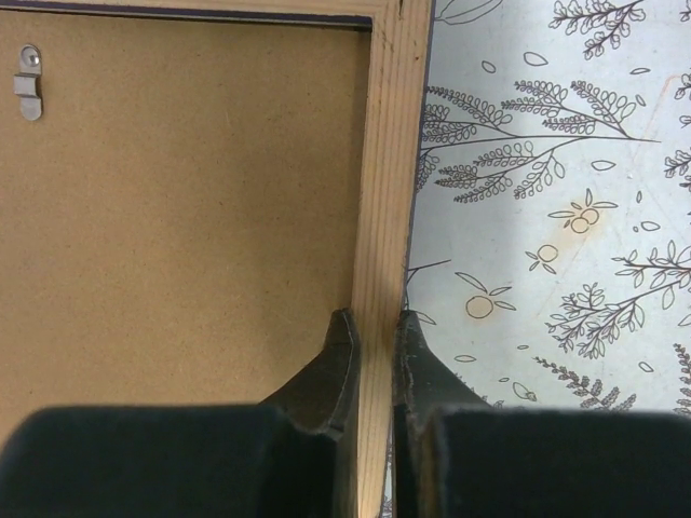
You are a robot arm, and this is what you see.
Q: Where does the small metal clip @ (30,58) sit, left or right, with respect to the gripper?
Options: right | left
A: left
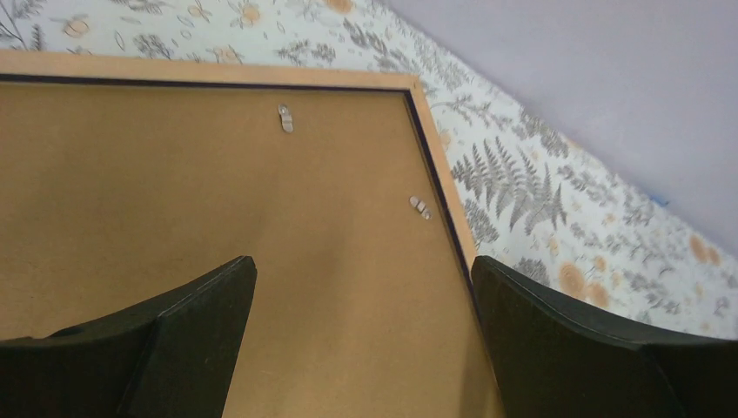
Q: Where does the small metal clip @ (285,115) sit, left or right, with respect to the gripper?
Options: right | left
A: left
